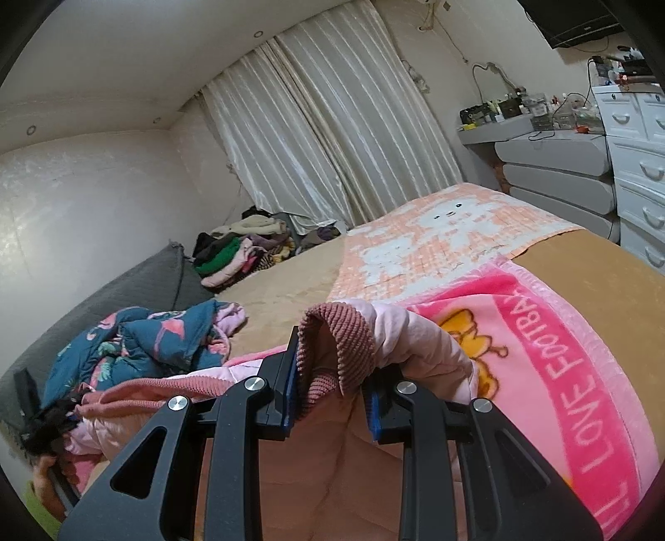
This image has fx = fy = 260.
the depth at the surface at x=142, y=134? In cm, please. Its depth is about 198.2cm.
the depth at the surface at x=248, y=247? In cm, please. Its depth is about 201.7cm.
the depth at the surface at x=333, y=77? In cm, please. Its depth is about 192.0cm.
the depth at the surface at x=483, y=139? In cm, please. Its depth is about 164.3cm.
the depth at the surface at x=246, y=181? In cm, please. Its depth is about 243.9cm.
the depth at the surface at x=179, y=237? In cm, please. Its depth is about 215.0cm.
